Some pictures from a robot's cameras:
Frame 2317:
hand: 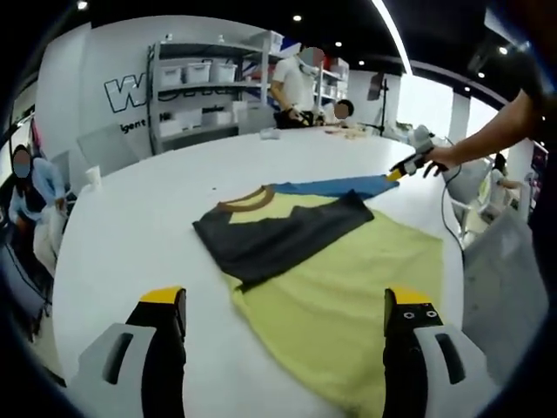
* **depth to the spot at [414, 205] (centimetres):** 42
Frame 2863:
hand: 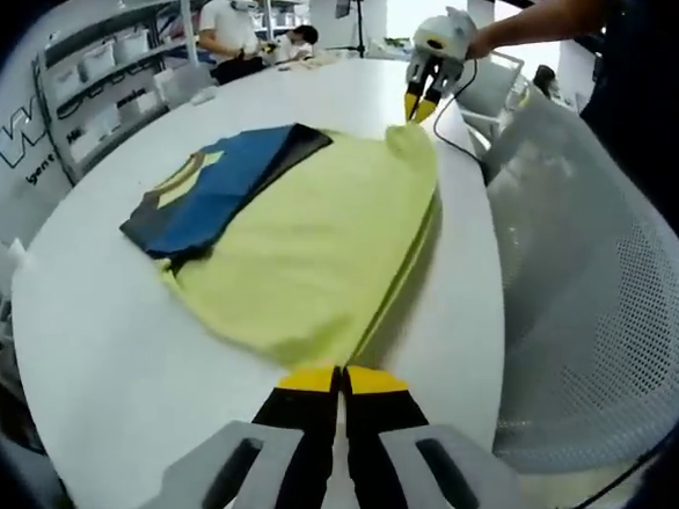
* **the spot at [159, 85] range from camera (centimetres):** 138
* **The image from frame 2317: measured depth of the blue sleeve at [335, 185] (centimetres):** 49
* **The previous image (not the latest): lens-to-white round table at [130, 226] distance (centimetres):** 30
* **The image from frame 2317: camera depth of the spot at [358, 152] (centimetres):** 86
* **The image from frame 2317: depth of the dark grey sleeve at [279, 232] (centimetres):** 30
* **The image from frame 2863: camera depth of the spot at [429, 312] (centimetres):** 18
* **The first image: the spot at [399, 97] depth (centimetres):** 385
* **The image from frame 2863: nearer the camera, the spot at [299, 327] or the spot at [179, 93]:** spot at [299, 327]
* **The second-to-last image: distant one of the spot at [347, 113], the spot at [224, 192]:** spot at [347, 113]
